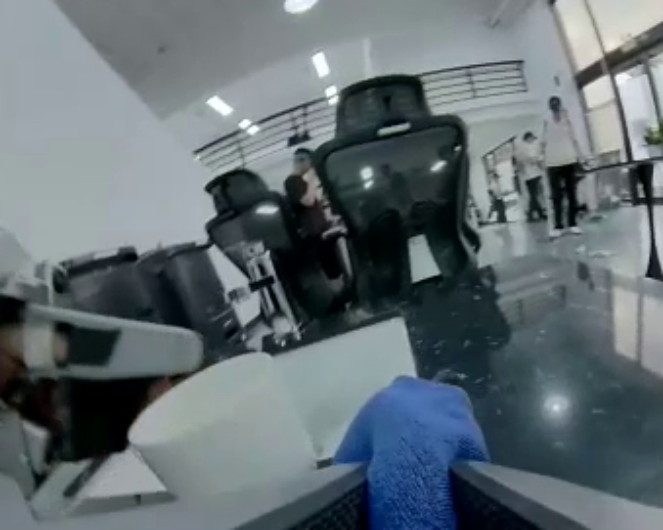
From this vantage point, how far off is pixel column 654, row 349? Around 12.6 centimeters.
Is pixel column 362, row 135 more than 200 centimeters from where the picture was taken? No.
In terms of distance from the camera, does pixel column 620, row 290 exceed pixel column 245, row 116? No.
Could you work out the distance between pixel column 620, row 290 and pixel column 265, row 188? My estimate is 126.2 centimeters.
